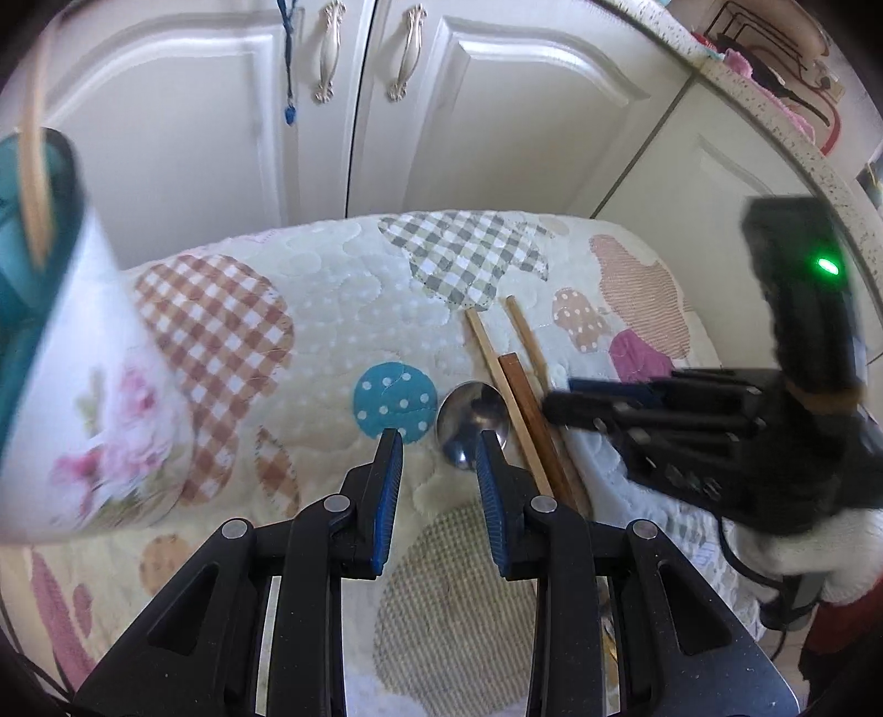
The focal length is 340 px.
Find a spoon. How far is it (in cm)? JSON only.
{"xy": [469, 414], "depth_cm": 15.0}
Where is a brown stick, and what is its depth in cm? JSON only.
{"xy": [529, 408], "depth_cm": 17.3}
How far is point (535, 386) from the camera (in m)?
0.18
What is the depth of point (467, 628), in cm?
12.0
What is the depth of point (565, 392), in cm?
16.4
